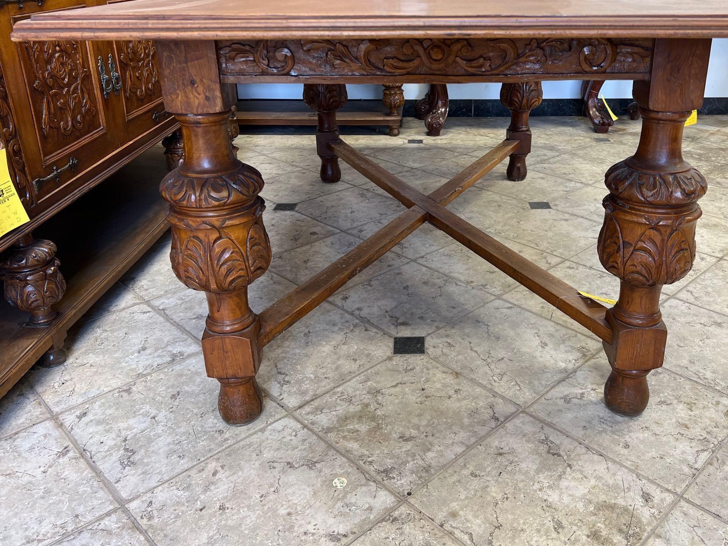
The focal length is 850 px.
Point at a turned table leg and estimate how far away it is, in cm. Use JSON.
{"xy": [214, 223], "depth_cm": 153.4}
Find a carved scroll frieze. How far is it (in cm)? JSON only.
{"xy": [436, 56], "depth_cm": 147.9}
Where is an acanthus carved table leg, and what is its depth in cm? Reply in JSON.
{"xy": [650, 232], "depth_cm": 157.0}
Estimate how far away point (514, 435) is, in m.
1.664
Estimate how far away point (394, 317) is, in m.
2.115
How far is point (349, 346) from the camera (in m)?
1.975
